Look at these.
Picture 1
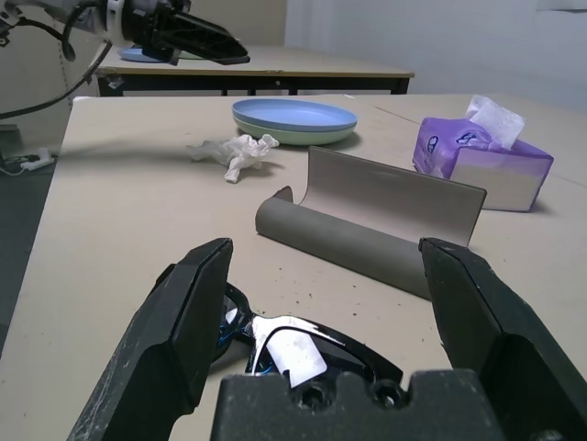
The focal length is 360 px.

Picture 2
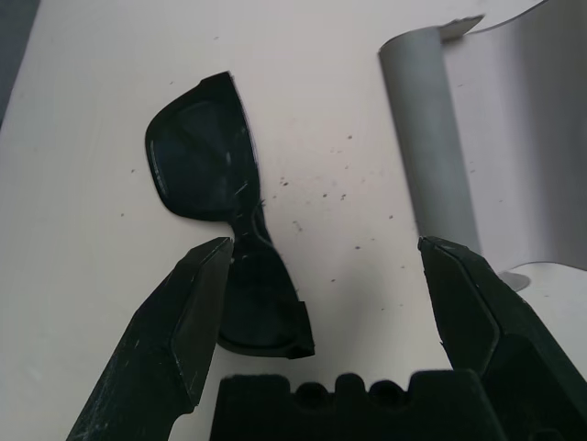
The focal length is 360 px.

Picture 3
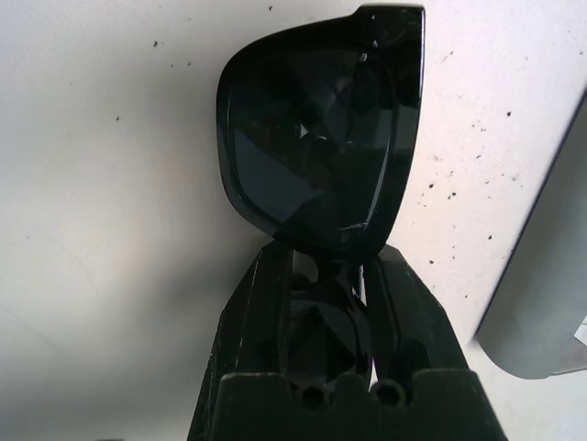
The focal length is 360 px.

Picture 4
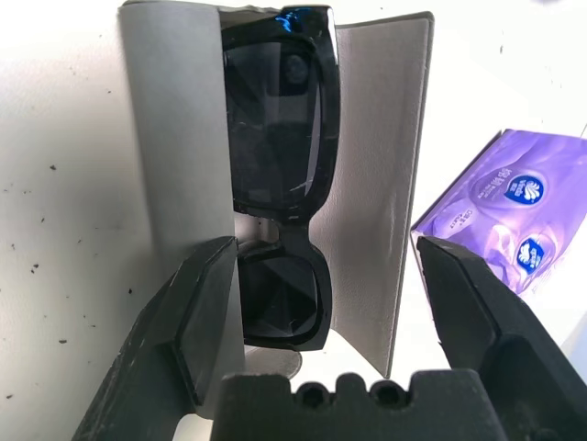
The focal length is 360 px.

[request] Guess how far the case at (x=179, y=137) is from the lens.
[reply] The camera is 11.2 centimetres from the case at (x=179, y=137).
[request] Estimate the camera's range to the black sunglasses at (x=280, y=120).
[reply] Maybe 12.2 centimetres.
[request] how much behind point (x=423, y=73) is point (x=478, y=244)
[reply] 8.3 centimetres farther.
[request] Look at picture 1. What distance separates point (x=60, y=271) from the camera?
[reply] Close to 22.5 centimetres.
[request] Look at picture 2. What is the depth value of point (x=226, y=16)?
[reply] 17.6 centimetres.
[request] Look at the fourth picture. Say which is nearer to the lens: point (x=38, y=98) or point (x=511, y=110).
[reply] The nearer one is point (x=38, y=98).
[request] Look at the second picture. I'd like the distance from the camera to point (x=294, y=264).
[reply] About 19.7 centimetres from the camera.
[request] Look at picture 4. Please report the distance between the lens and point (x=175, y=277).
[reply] Approximately 9.6 centimetres.
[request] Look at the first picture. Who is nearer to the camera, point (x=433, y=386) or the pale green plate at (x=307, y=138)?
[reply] Point (x=433, y=386) sits closer.
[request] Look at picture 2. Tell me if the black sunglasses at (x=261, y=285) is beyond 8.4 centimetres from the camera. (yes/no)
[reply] Yes
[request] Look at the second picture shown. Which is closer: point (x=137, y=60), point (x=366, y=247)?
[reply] I'd say point (x=137, y=60).
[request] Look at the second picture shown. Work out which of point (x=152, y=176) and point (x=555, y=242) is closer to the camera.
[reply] Closer: point (x=152, y=176)
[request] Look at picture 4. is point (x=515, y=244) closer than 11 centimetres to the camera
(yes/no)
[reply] No
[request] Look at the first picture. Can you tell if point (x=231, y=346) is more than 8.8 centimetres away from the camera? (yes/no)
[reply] Yes
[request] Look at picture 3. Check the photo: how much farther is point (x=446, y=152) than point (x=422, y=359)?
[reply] 4.6 centimetres farther.
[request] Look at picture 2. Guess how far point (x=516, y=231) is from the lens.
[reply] Estimated at 23.0 centimetres.
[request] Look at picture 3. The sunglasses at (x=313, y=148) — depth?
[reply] Looks like 9.2 centimetres.
